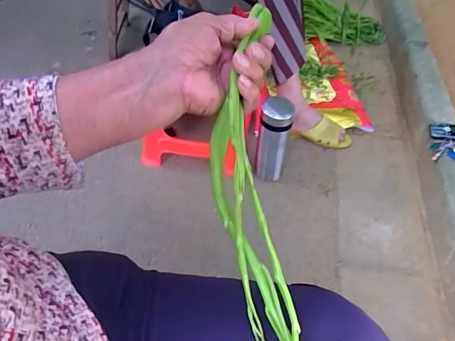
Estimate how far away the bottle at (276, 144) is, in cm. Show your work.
Edges: (280, 96), (266, 181)
Real span ~ 22.5 cm
Apparent span = sqrt((280 - 266)**2 + (181 - 96)**2) = 86 px
Focal length ~ 380 px
Depth = focal length * real span / apparent span = 380 * 22.5 / 86 = 99.4 cm
